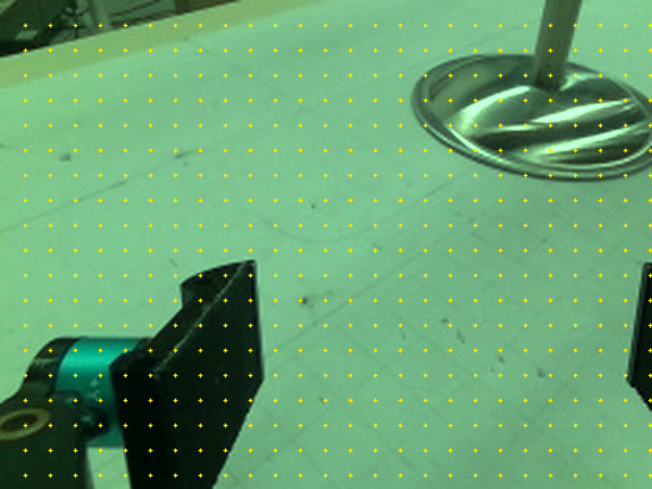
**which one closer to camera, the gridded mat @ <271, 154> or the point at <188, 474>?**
The point at <188, 474> is nearer.

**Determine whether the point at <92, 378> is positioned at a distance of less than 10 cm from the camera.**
Yes.

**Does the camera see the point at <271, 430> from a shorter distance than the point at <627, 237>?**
Yes.

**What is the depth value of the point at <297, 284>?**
22.3 cm or so.

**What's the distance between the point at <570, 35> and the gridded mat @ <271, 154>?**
The distance is about 17.3 cm.

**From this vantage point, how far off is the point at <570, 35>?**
Approximately 29.6 cm.

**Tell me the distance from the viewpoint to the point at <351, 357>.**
Somewhere near 19.6 cm.

